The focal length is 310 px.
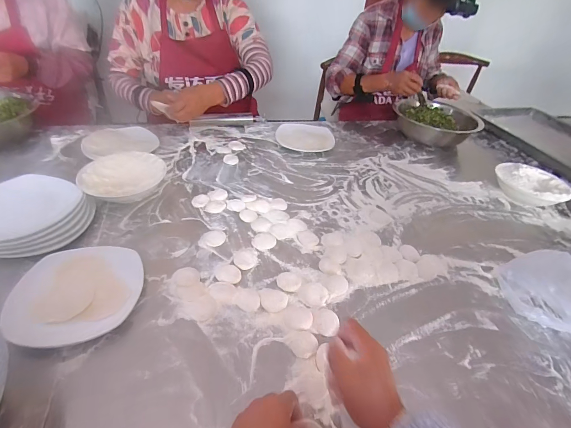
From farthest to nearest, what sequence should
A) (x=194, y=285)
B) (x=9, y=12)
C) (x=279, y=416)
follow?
1. (x=9, y=12)
2. (x=194, y=285)
3. (x=279, y=416)

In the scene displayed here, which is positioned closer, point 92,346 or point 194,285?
point 92,346

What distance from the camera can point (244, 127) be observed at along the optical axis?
1008 mm

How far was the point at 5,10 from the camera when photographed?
896 millimetres

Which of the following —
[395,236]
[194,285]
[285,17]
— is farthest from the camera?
[285,17]

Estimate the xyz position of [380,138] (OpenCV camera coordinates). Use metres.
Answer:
(0.311, -0.250, 1.035)

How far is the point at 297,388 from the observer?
41.4 cm

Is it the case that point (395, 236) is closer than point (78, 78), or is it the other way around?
point (395, 236)

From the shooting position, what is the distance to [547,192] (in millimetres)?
724

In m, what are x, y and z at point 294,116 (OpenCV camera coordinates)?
(0.061, -0.675, 2.181)

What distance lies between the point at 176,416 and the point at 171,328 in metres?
0.12

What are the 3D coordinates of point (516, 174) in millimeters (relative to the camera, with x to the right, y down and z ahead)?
(578, -99, 788)

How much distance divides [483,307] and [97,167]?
2.658 feet

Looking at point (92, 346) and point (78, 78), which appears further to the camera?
point (78, 78)

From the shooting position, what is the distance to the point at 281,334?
472 millimetres

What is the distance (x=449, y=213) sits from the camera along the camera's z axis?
2.431 ft

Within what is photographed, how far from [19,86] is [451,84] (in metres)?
1.36

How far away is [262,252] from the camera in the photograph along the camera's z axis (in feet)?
1.96

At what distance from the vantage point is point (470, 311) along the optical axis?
53.6cm

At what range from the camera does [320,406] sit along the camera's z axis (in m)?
0.40

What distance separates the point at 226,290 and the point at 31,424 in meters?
0.28

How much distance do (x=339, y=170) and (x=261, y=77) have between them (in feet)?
1.18

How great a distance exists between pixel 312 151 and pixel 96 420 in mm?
752
